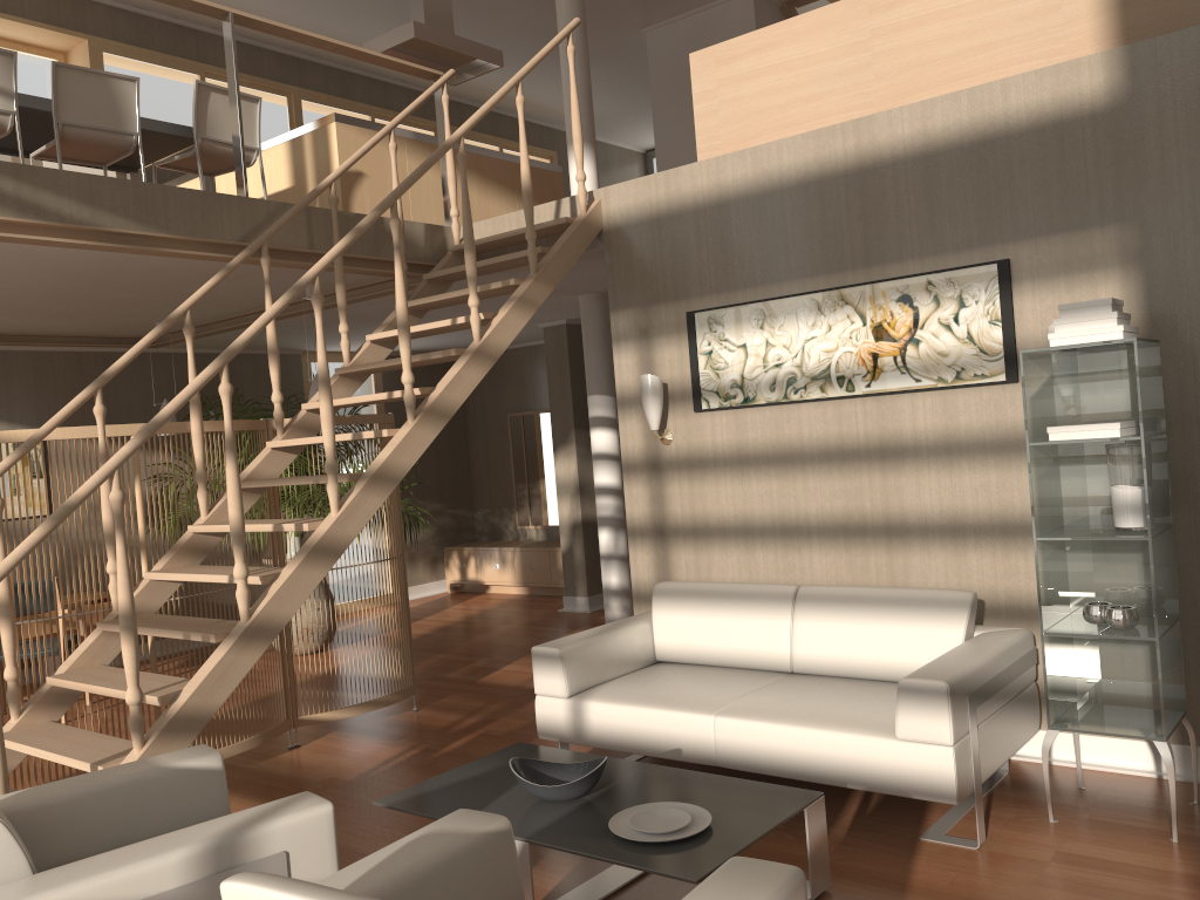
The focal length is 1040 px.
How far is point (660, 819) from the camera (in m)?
2.950
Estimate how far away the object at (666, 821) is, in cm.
296.0
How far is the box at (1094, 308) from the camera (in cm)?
351.0
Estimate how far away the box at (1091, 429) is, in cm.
351.9
